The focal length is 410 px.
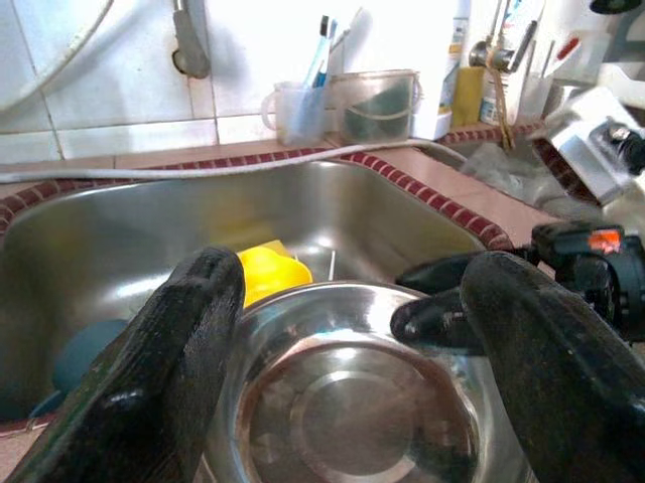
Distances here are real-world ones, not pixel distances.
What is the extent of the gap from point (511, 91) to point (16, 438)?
76.1 centimetres

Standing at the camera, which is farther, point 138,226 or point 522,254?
point 138,226

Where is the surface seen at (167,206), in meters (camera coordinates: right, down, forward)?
(-0.192, -0.039, 0.488)

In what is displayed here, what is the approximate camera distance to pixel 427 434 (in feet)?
0.63

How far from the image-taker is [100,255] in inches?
18.35

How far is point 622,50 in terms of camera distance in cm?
73.6

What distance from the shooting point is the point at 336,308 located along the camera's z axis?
0.24 m

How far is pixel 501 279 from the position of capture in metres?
0.09

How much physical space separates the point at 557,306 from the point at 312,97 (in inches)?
19.90

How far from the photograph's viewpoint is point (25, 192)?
41.3cm

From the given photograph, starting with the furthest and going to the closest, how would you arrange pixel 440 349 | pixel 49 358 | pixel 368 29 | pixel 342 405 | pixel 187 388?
pixel 368 29 → pixel 49 358 → pixel 342 405 → pixel 440 349 → pixel 187 388

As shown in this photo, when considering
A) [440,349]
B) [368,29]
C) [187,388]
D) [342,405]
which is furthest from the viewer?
[368,29]

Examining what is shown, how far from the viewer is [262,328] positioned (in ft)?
0.72

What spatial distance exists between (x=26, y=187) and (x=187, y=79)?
227 millimetres

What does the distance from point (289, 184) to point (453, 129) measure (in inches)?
12.50

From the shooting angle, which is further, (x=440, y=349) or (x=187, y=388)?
(x=440, y=349)

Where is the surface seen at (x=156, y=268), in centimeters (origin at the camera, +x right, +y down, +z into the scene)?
(-21.6, 3.8, 51.2)

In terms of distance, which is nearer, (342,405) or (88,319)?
(342,405)

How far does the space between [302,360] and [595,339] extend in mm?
177

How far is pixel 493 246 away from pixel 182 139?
0.42 metres

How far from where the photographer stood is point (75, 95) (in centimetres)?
47.3

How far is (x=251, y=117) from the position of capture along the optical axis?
1.889 feet

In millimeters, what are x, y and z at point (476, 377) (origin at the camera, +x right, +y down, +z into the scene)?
(77, 72, 206)
